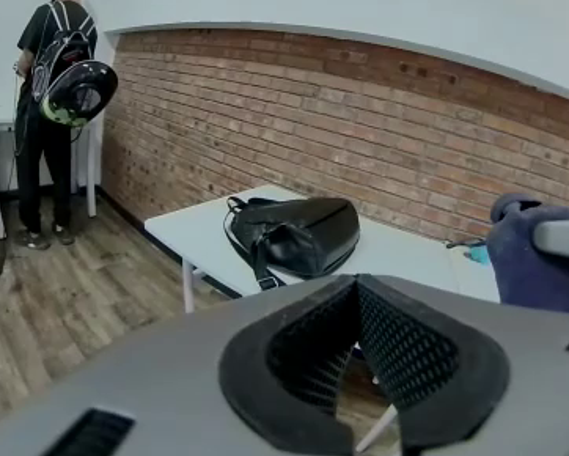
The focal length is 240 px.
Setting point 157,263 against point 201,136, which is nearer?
point 201,136

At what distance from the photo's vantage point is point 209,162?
1274mm

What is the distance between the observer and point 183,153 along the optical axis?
136.6cm

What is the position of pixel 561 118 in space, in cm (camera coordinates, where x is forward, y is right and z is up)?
(42.1, 99.8, 33.4)

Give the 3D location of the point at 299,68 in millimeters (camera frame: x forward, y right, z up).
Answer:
(875, 33, 679)

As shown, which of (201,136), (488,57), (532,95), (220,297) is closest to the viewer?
(488,57)

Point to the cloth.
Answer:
[541,261]

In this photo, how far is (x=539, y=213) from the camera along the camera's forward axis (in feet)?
0.417

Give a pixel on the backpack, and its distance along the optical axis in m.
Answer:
(299,236), 0.519 m

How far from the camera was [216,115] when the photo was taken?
1.169 metres

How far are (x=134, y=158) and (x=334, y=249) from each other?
174.1 cm

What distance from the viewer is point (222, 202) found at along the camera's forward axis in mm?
842

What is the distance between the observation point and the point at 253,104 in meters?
1.039

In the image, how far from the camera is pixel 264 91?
99.1 cm

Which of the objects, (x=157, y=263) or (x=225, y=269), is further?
(x=157, y=263)

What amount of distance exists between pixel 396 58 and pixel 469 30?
0.299 m

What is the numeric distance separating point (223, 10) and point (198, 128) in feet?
2.059

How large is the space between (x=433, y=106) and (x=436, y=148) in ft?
0.542

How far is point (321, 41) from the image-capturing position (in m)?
0.787
